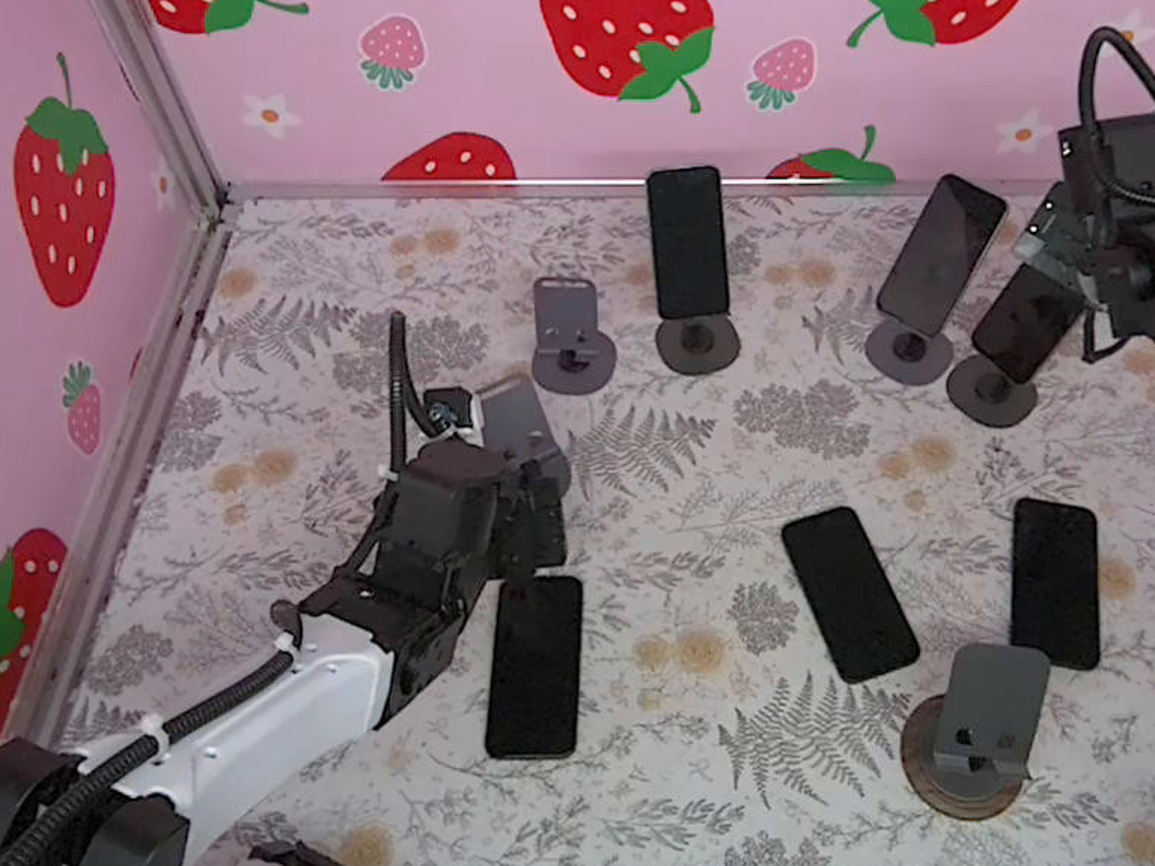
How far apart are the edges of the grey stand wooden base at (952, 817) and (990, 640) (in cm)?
15.6
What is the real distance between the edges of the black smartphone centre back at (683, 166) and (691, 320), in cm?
14.5
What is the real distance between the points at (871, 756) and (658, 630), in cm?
19.4
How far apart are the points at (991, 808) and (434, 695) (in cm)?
43.8
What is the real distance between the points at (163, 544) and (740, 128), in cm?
70.5
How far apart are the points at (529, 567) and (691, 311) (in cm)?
32.5
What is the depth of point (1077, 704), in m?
0.877
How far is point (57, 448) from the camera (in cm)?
100.3
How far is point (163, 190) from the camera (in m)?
1.192
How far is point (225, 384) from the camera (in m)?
1.070
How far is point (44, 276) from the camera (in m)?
0.956
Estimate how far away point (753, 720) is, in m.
0.867
